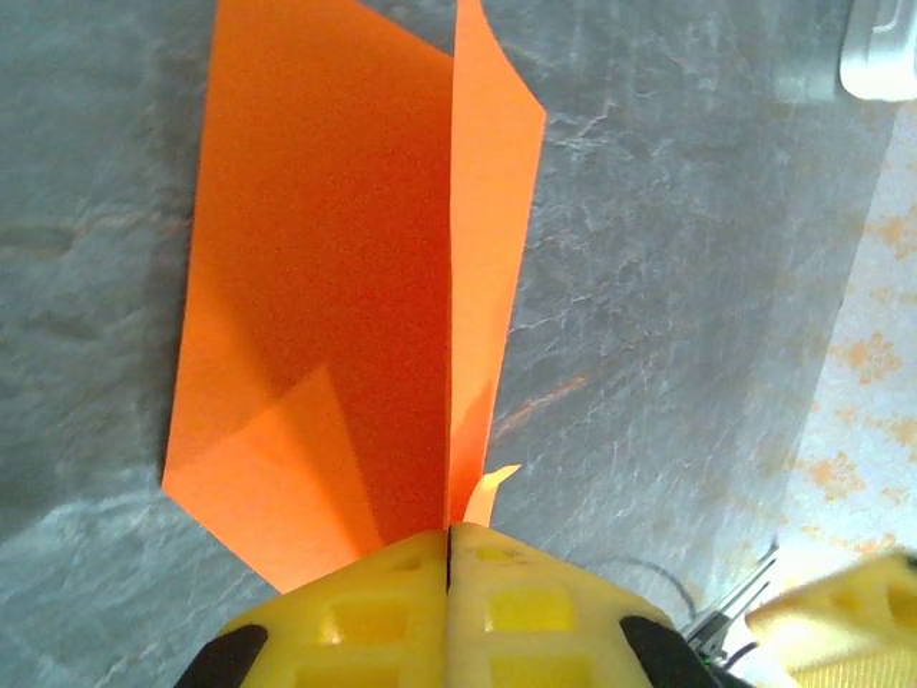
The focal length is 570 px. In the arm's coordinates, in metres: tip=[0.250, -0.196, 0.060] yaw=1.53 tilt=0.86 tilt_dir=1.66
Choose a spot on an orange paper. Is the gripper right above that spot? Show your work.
Orange paper: pixel (330, 287)
Going straight down, the gripper lands at: (307, 462)
Error right in the image ~ 0.010 m
Error up in the image ~ 0.036 m
Image right, in the arm's axes = (cos(yaw), sin(yaw)) = (cos(1.53), sin(1.53)) = (0.041, 0.999)
Image up, in the arm's axes = (-sin(yaw), cos(yaw)) = (-0.999, 0.041)
Move = error right * image right + error up * image up = 0.010 * (0.041, 0.999) + 0.036 * (-0.999, 0.041) = (-0.036, 0.011) m
New position = tip + move = (0.250, -0.196) + (-0.036, 0.011) = (0.214, -0.185) m
Distance to move = sqrt((-0.036)**2 + 0.011**2) = 0.038 m
Lined up (within 0.02 m)? 0.038 >= 0.02, so no
